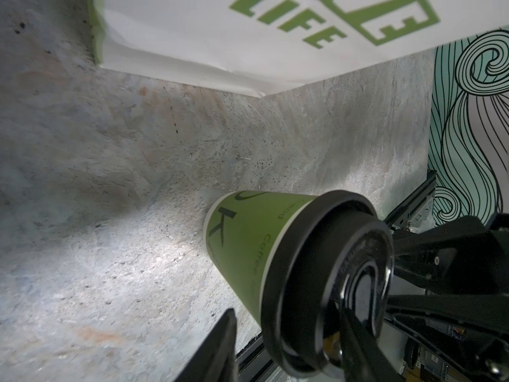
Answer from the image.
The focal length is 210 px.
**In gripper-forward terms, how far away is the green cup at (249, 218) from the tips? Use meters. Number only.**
0.042

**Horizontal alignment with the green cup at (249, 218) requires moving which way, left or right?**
left

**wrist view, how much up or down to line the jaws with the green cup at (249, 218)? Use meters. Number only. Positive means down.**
-0.023

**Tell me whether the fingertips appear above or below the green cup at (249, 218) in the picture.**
below

